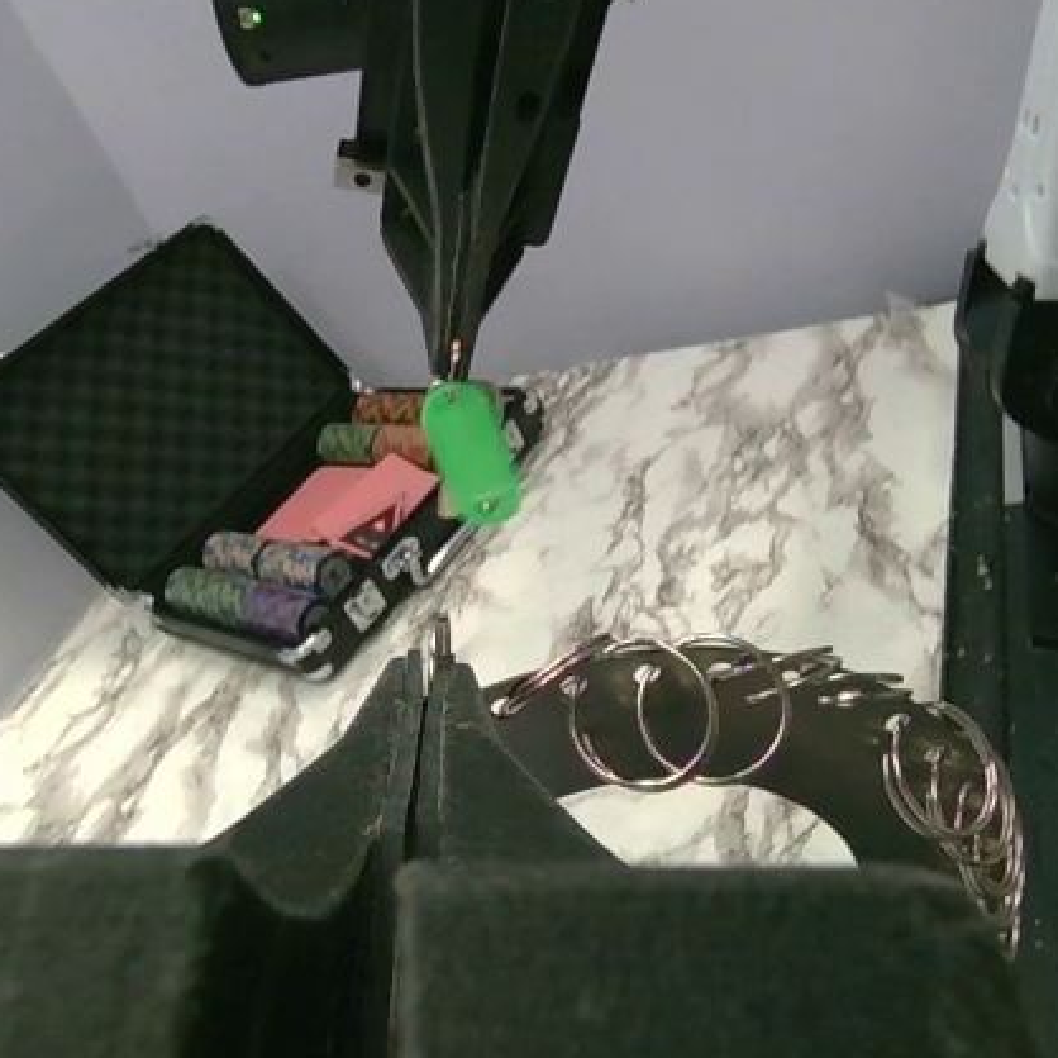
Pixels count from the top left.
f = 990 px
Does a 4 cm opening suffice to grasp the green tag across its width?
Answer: yep
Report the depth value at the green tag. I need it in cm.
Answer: 29.7 cm from the camera.
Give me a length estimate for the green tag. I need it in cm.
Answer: It measures roughly 4.5 cm.
